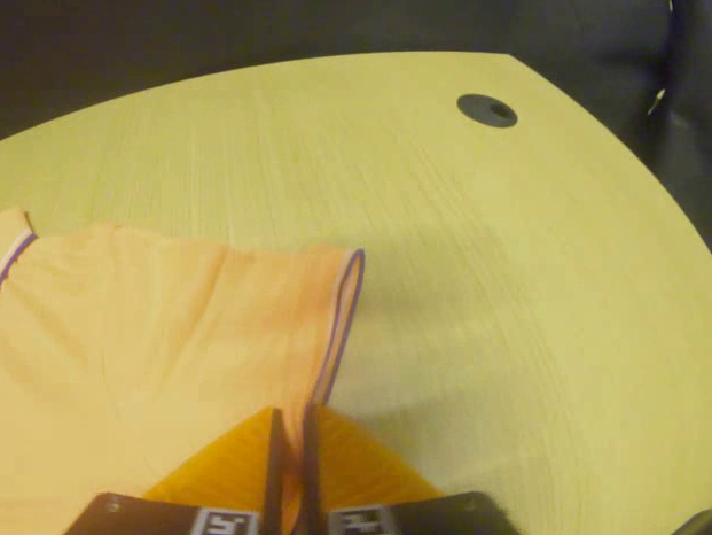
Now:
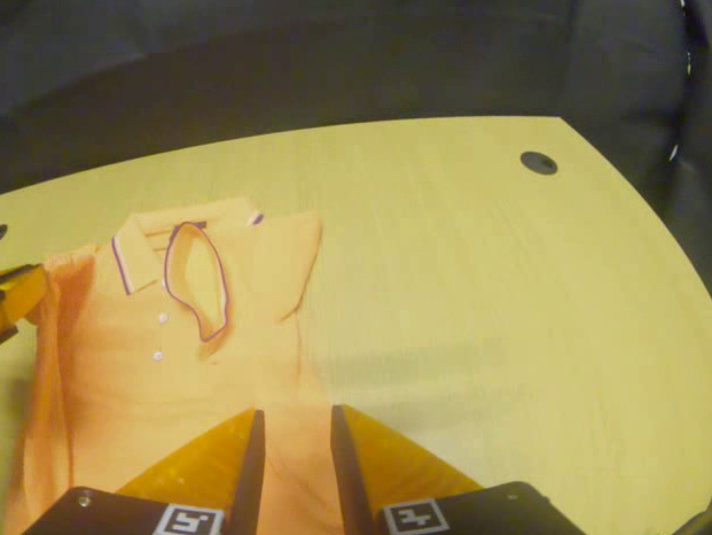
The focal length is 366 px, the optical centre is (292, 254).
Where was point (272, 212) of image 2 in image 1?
[45, 228]
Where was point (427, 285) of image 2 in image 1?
[245, 374]
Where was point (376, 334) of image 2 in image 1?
[143, 474]
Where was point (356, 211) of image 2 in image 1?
[154, 217]
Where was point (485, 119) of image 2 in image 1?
[401, 57]
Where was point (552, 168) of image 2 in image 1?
[506, 117]
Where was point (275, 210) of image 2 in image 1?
[50, 223]
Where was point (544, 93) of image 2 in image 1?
[487, 25]
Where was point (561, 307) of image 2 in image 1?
[529, 402]
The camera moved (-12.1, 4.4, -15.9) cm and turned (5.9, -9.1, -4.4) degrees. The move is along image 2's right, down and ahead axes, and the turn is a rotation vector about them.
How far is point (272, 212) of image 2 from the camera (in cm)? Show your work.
Same point in image 1: (45, 228)
Lens distortion: too large to triangulate
Estimated depth ≈ 41.6 cm
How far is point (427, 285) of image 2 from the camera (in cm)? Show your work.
Same point in image 1: (245, 374)
Lens distortion: too large to triangulate
Estimated depth ≈ 30.8 cm
